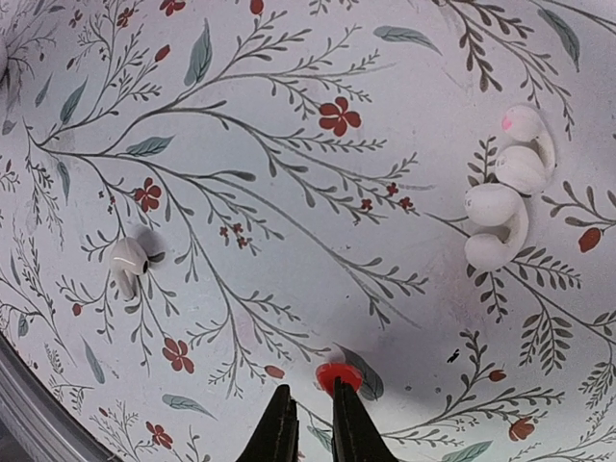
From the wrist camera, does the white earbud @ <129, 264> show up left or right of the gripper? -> left
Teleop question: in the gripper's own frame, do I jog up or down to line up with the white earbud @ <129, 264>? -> up
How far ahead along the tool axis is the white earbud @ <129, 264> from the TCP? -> 4.4 cm
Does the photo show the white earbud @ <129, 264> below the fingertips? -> no
